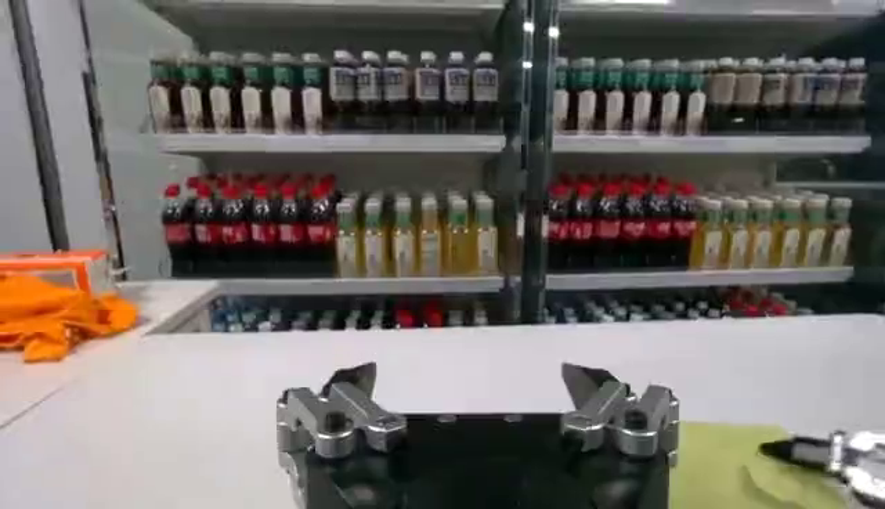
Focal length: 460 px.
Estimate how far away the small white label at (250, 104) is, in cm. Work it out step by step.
Actual size ~ 10.5 cm
Endpoints: (250, 87), (252, 131)
Apparent size = sqrt((252 - 250)**2 + (131 - 87)**2) = 44 px
Distance = focal length * actual size / apparent size = 460 * 10.5 / 44 = 109.8 cm
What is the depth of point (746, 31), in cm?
131.4
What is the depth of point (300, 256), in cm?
118.9
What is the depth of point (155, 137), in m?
1.09
